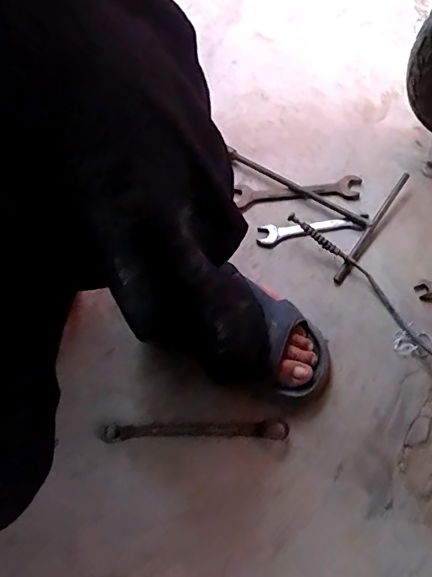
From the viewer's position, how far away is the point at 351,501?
0.52 metres

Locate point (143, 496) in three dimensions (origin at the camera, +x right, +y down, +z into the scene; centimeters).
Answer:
(-8.3, 23.9, 53.4)

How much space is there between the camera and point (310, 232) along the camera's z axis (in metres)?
0.64

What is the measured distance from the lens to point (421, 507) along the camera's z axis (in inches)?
19.63

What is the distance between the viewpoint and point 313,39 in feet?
2.78

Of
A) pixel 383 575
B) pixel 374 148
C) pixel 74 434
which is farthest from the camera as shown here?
pixel 374 148

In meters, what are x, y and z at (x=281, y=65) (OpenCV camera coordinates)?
(0.115, -0.386, 0.826)

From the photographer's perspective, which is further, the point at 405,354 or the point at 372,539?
the point at 405,354

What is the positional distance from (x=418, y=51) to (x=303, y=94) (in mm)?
263

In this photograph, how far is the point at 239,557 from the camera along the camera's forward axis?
0.50 m

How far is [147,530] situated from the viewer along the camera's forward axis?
516 mm

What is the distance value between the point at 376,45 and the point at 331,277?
46.1 centimetres

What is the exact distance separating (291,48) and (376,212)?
377 millimetres

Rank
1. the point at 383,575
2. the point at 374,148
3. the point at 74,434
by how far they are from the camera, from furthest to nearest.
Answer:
the point at 374,148 > the point at 74,434 > the point at 383,575

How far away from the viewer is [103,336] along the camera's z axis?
60.8cm

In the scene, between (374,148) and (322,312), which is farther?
(374,148)

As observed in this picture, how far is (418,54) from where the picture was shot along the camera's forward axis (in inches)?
21.37

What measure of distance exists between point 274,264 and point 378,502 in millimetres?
326

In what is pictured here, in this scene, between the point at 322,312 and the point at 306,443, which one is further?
the point at 322,312

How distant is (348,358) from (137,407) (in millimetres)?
269

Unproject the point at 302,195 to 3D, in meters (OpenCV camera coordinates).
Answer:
(0.128, -0.136, 0.688)

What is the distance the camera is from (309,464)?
0.54 meters

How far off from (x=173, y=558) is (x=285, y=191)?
501 millimetres
